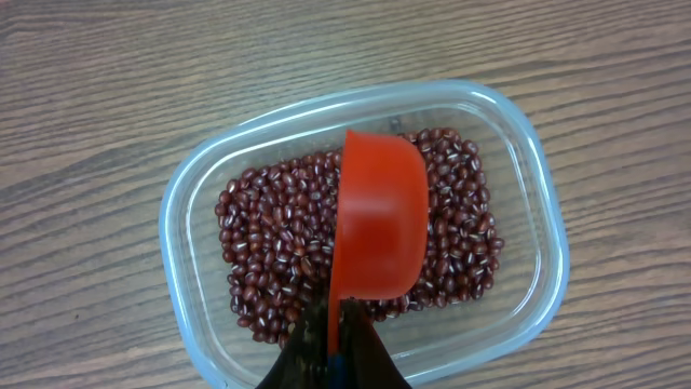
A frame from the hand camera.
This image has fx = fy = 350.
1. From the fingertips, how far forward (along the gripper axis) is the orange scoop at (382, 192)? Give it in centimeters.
3 cm
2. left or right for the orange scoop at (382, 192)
right
